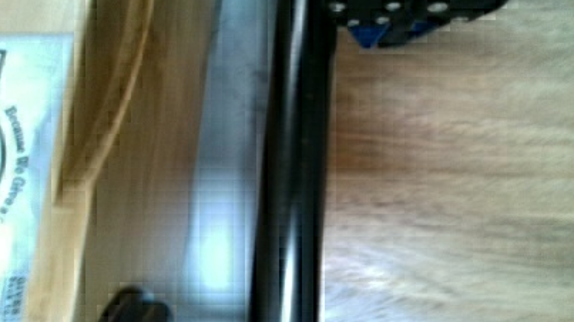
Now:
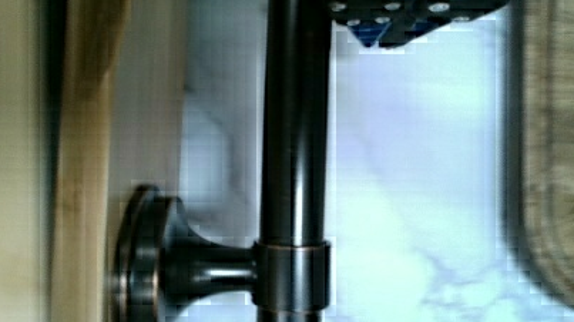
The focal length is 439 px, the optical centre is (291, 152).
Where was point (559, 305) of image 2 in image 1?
out of view
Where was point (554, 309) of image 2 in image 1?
out of view
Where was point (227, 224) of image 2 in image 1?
out of view
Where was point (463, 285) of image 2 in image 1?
out of view
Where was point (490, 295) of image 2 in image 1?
out of view
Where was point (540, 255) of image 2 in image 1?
out of view
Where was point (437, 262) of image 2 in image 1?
out of view
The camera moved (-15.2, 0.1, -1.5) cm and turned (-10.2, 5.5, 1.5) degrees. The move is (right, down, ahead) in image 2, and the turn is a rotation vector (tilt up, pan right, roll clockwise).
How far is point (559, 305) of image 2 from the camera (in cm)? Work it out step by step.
Match in image 1: out of view, so can't triangulate
Estimated depth: about 23.0 cm
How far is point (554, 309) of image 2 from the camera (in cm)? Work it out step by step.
Match in image 1: out of view, so can't triangulate
Estimated depth: about 23.0 cm
